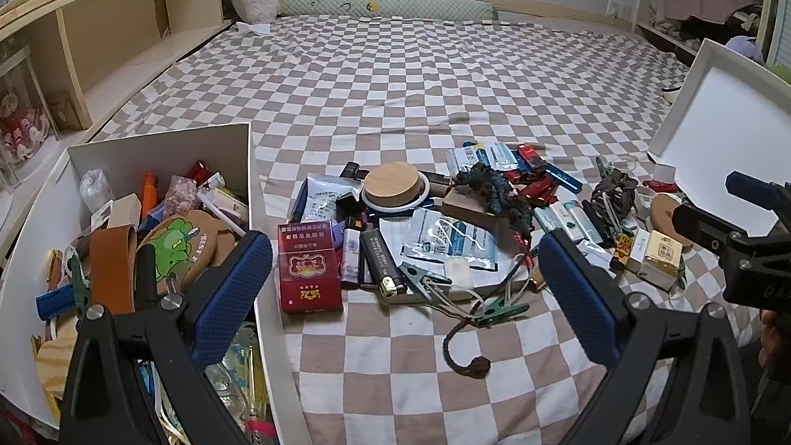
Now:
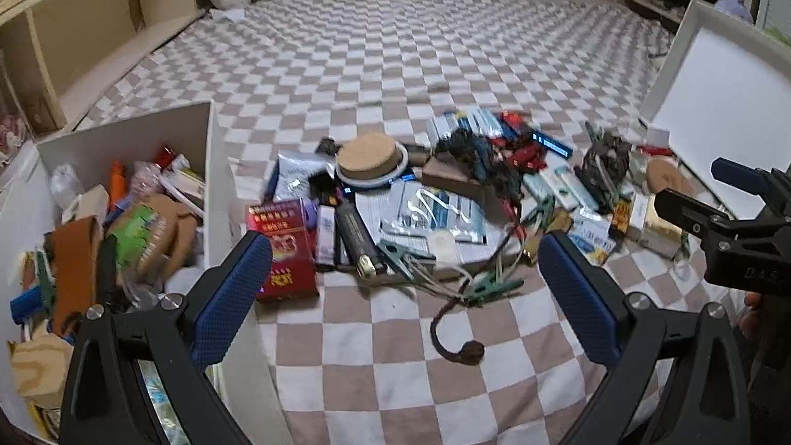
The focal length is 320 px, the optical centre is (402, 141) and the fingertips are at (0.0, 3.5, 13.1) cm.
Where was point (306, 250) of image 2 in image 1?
[334, 268]
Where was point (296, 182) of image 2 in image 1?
[323, 204]
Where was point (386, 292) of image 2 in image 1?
[404, 310]
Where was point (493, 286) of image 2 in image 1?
[501, 309]
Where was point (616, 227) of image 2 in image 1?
[617, 260]
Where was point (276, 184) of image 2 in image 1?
[305, 205]
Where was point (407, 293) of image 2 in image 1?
[423, 312]
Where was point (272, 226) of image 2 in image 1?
[303, 245]
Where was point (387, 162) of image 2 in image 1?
[410, 191]
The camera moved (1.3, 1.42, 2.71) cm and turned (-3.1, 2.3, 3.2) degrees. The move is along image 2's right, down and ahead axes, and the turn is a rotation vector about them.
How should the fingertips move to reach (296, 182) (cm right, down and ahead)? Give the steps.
Match in image 1: (323, 204)
Lens distortion: too large to triangulate
Estimated depth ≈ 33.0 cm
Right of the camera ≈ -11.4 cm
Down from the camera ≈ 4.4 cm
Offset = (right, down, depth) - fingertips = (-11.4, 4.4, 33.0) - (0.0, 3.5, 13.1) = (-11.4, 0.9, 19.9) cm
If I closed now, would that point be between the fingertips? no
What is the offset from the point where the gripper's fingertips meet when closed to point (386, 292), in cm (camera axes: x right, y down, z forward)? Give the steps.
Match in image 1: (404, 310)
Lens distortion: too large to triangulate
Estimated depth ≈ 25.1 cm
Right of the camera ≈ -1.3 cm
Down from the camera ≈ 12.8 cm
Offset = (right, down, depth) - fingertips = (-1.3, 12.8, 25.1) - (0.0, 3.5, 13.1) = (-1.3, 9.3, 12.0) cm
If I closed now, would that point be between the fingertips? no
